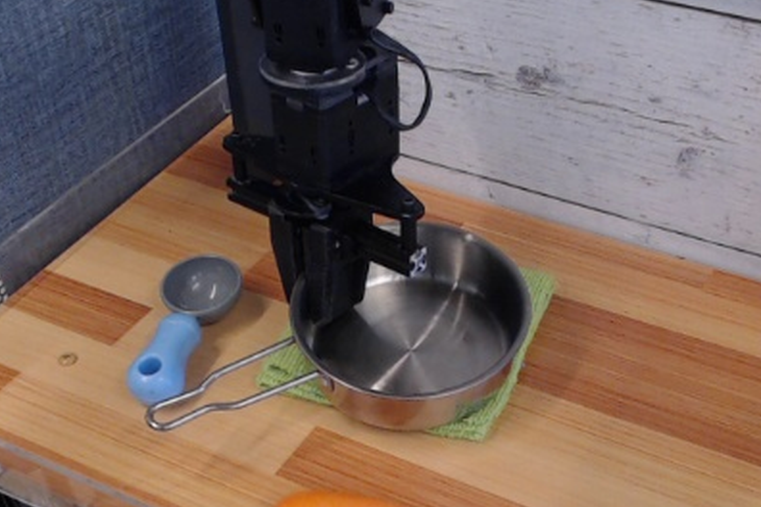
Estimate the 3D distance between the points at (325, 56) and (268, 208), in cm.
7.5
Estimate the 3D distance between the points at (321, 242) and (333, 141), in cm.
4.2
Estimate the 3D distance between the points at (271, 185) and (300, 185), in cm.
3.9
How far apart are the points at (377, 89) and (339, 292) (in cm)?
8.3
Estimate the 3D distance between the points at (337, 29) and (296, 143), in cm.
5.0
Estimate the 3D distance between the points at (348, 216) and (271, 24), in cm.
7.9
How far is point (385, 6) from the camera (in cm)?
44.5
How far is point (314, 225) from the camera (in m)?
0.469
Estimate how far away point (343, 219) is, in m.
0.465
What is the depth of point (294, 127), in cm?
44.8
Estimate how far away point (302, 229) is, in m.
0.486
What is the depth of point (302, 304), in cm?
50.7
